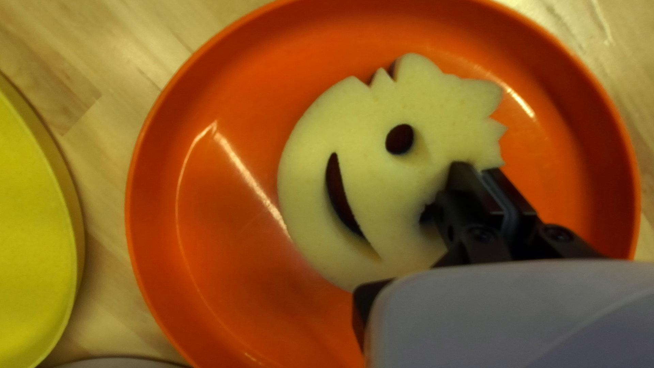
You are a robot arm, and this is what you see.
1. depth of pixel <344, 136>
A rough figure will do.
16 cm
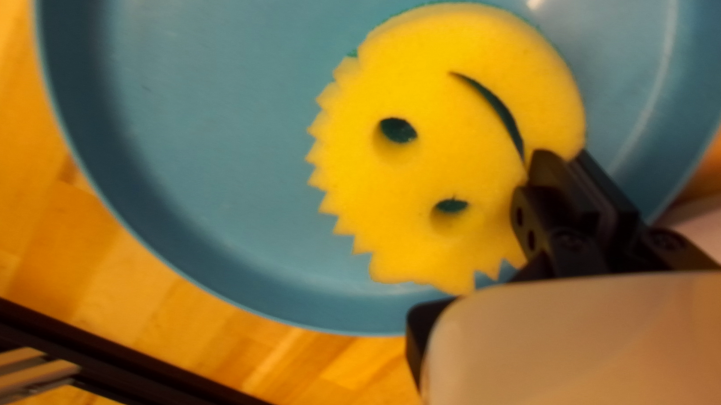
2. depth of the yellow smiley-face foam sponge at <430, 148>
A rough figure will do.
15 cm
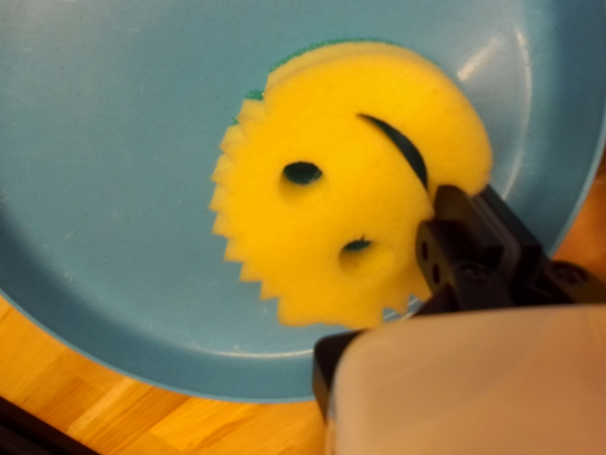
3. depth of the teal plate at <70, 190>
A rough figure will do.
19 cm
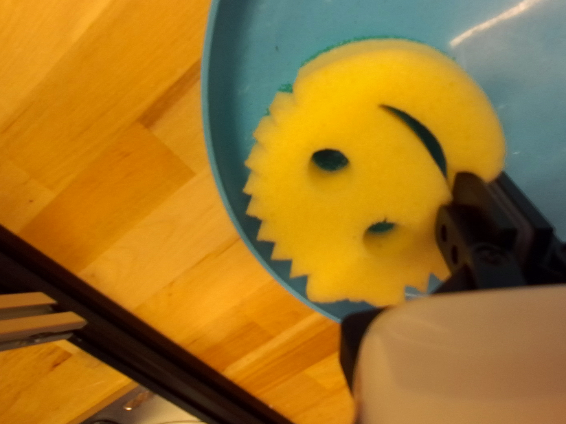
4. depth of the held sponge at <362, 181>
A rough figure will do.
15 cm
